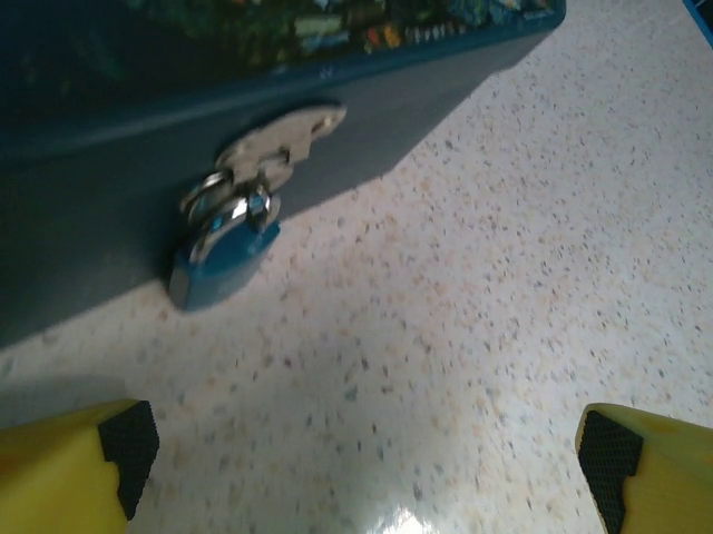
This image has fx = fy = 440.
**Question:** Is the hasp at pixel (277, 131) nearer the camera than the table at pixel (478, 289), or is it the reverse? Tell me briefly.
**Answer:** Should be the hasp.

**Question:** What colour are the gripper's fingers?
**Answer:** The gripper's fingers are yellow with black pads.

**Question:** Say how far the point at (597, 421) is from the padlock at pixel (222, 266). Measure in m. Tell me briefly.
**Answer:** Roughly 0.08 m.

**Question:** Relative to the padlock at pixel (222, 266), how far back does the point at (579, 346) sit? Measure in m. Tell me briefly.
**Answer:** It's 0.08 m deeper.

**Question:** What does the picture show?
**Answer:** A dark box with a picture on its lid is fastened with a metal latch and a blue padlock, sitting on a pale speckled surface in front of an open gripper.

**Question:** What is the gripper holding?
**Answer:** Nothing

